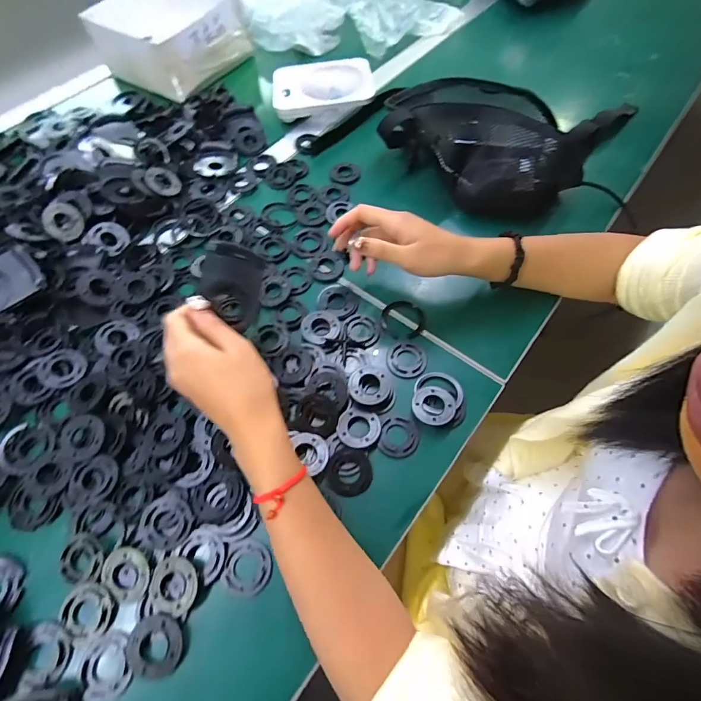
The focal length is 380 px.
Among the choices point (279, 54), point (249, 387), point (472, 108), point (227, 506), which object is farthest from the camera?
point (279, 54)

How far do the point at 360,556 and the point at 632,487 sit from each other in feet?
0.713

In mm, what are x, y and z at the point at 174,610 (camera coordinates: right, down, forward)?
(-147, 217, 319)

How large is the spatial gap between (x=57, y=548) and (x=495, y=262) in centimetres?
51.9

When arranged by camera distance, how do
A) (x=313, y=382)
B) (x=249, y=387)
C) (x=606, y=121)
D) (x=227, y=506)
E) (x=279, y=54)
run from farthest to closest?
(x=279, y=54), (x=606, y=121), (x=313, y=382), (x=227, y=506), (x=249, y=387)

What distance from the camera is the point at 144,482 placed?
0.364m

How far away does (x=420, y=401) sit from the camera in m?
0.400

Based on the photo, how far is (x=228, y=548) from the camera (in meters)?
0.346

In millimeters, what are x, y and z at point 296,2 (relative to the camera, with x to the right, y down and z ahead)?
(-108, -696, 767)

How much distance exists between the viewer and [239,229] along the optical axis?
0.517 metres

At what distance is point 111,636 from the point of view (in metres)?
0.319

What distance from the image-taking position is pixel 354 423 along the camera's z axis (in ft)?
1.293

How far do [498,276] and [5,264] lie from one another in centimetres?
55.1

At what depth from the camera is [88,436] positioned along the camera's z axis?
14.97 inches

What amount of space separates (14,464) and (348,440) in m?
0.330

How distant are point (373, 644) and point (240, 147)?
0.654 metres

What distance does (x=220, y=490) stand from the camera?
1.186ft

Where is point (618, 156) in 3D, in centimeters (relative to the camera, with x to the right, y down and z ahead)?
(42.1, -30.5, 60.2)

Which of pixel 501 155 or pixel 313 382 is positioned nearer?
pixel 313 382

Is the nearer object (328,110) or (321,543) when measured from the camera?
(321,543)

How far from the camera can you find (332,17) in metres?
0.718

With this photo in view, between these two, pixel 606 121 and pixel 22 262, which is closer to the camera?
pixel 22 262

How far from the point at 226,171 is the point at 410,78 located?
451 mm
